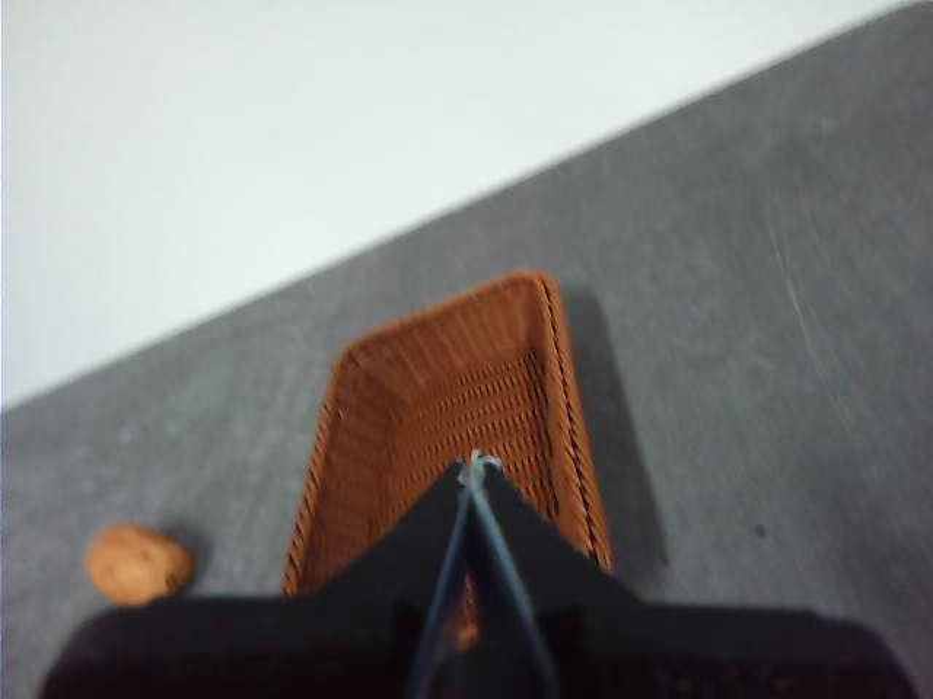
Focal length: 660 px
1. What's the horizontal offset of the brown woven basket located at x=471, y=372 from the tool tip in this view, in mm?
4mm to the left
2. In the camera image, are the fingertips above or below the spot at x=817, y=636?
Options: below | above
above
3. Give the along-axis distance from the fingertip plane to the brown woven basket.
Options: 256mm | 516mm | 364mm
364mm
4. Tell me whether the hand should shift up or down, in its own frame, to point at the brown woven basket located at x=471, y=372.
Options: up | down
down
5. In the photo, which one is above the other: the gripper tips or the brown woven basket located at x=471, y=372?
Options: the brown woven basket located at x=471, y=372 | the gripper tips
the brown woven basket located at x=471, y=372
